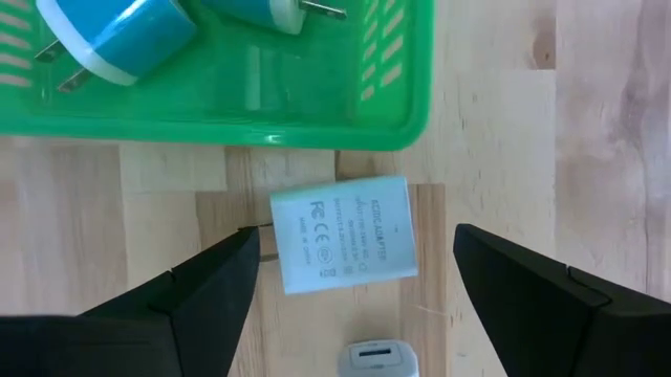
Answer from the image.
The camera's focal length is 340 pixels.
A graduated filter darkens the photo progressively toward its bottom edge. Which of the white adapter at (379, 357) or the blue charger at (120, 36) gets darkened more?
the white adapter

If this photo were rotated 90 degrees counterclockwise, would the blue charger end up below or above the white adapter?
below

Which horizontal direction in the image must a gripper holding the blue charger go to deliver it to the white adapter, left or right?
right

